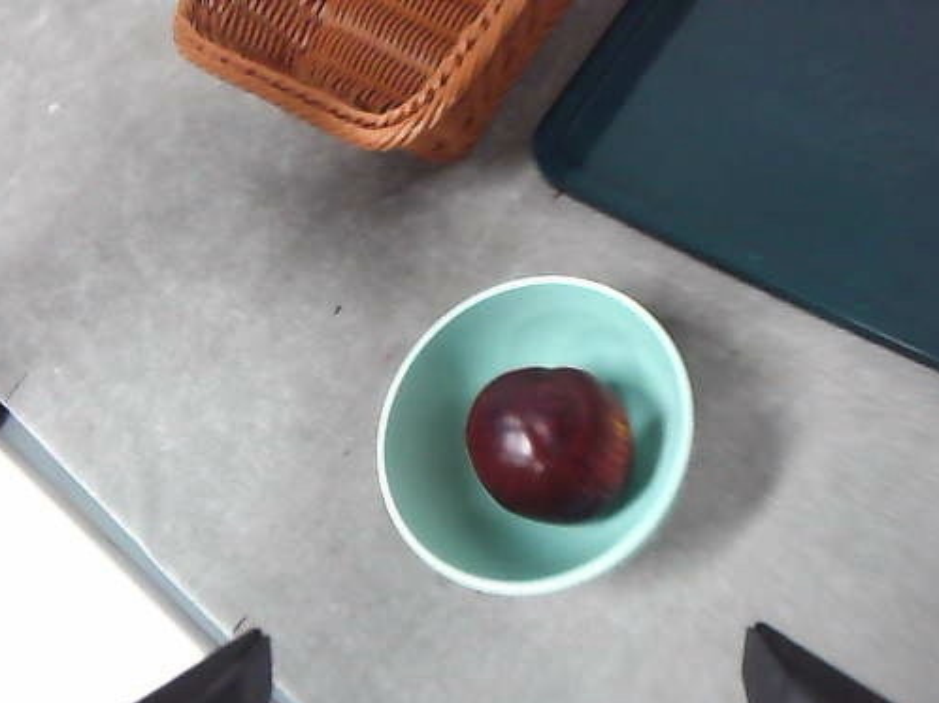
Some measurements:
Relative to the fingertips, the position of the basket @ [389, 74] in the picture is higher.
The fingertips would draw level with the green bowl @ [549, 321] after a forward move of 226 mm.
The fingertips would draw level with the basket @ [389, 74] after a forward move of 387 mm.
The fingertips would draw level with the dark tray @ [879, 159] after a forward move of 258 mm.
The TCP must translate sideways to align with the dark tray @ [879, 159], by 149 mm to the right.
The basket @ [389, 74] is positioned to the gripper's left.
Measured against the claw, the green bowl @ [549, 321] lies right.
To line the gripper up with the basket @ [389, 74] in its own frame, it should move 62 mm to the left and 94 mm up.
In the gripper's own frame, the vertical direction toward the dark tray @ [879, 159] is up.
